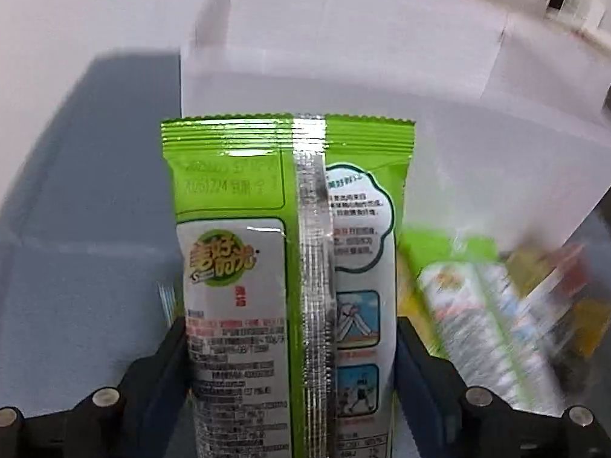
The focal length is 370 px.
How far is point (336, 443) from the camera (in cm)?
8.7
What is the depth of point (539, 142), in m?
0.164
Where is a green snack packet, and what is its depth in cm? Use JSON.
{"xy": [288, 208], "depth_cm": 9.9}
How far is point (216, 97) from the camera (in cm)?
14.5
